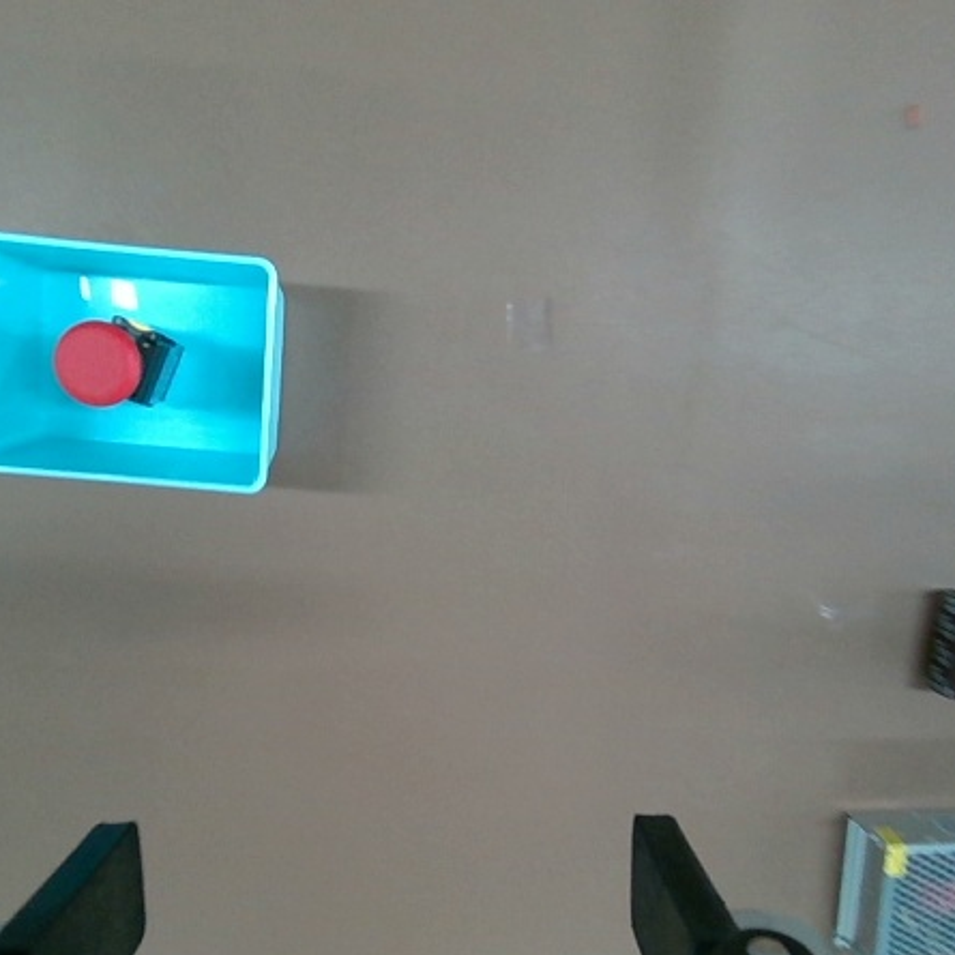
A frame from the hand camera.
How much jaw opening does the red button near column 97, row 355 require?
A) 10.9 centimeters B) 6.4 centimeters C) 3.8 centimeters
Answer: C
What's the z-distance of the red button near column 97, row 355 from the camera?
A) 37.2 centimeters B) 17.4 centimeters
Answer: A
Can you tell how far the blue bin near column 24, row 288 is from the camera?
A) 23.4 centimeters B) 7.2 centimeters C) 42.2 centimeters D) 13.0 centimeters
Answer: C
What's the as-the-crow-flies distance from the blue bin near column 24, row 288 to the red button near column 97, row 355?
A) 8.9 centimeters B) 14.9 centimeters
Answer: A
